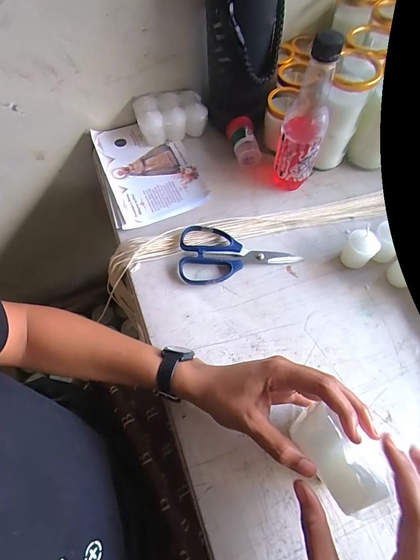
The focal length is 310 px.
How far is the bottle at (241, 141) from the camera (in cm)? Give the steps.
Opposite edges: (237, 117), (250, 165)
Actual span across the view ≈ 8.0 cm
Apparent span = sqrt((250 - 237)^2 + (165 - 117)^2) = 50 px
Depth = focal length * actual span / apparent span = 310 * 8.0 / 50 = 49.6 cm
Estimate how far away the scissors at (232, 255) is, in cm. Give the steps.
Opposite edges: (180, 259), (302, 259)
Actual span across the view ≈ 16.8 cm
Apparent span = 302 - 180 = 122 px
Depth = focal length * actual span / apparent span = 310 * 16.8 / 122 = 42.7 cm
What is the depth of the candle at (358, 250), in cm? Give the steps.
Opposite edges: (342, 264), (374, 233)
Actual span across the view ≈ 5.8 cm
Apparent span = sqrt((374 - 342)^2 + (264 - 233)^2) = 45 px
Depth = focal length * actual span / apparent span = 310 * 5.8 / 45 = 40.0 cm
